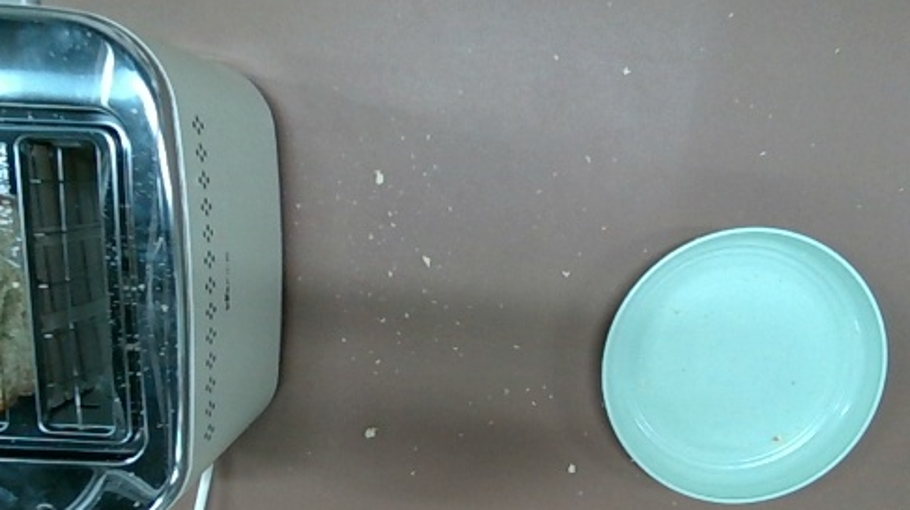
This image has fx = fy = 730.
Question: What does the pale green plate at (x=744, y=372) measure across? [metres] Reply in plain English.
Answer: Maybe 0.198m.

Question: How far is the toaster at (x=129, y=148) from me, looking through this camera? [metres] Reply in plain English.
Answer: It's roughly 0.318m from the lens.

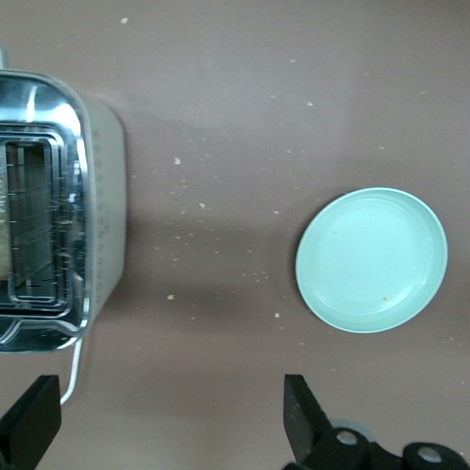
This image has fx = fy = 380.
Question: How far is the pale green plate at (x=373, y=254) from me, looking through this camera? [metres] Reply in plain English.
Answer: It's roughly 0.511m from the lens.

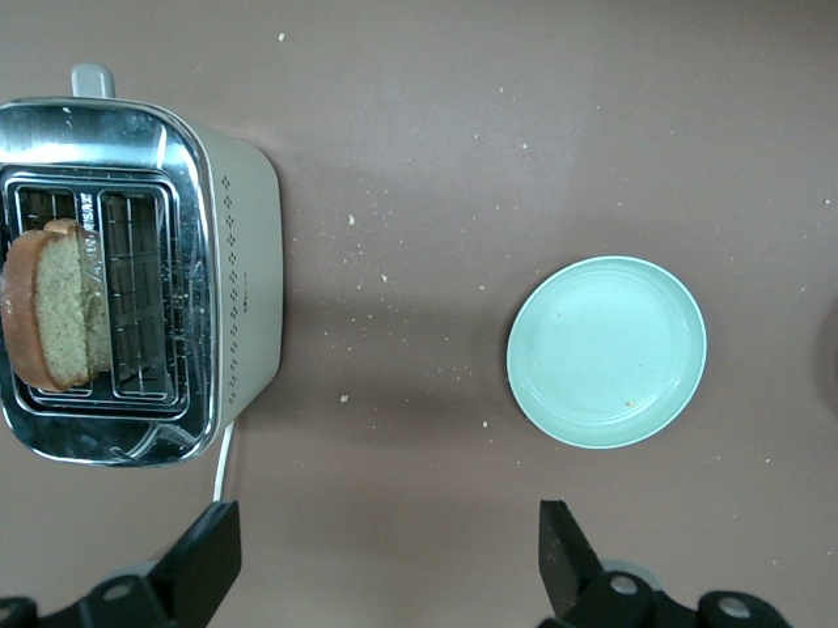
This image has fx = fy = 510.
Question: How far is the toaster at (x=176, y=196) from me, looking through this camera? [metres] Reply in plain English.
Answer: It's roughly 0.318m from the lens.

